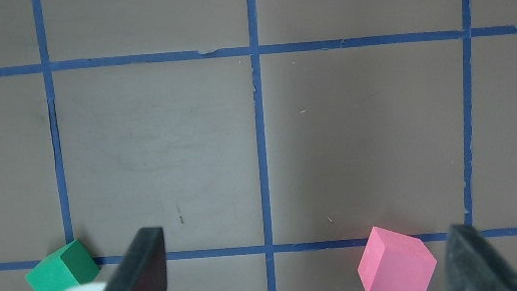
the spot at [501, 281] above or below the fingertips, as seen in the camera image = below
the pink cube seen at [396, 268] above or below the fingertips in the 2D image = below
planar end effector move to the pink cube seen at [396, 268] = 0.113 metres right / 0.183 metres down
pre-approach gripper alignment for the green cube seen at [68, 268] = 0.243 metres left / 0.195 metres down
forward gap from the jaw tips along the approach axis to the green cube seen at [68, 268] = 0.320 metres
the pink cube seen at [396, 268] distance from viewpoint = 0.495 metres
